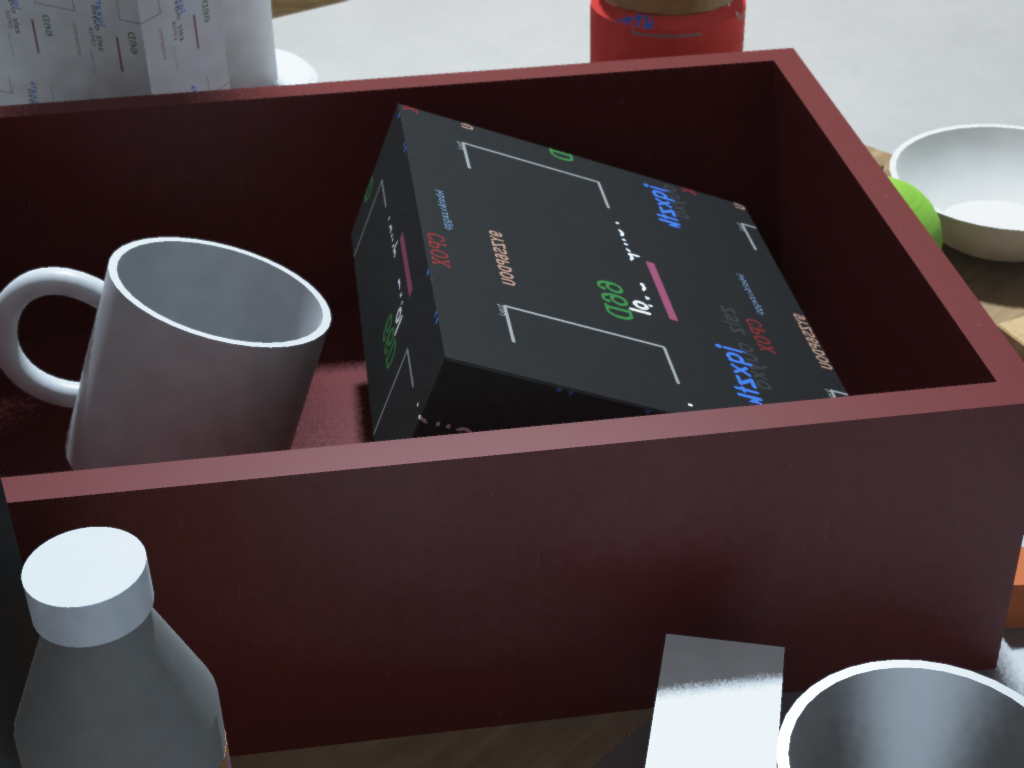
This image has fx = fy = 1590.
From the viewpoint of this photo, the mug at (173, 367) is 561 millimetres away.
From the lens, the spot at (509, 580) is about 529 millimetres away.
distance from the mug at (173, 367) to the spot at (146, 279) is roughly 70 millimetres
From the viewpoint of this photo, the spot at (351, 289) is 790 millimetres away.
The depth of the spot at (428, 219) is 611 millimetres.
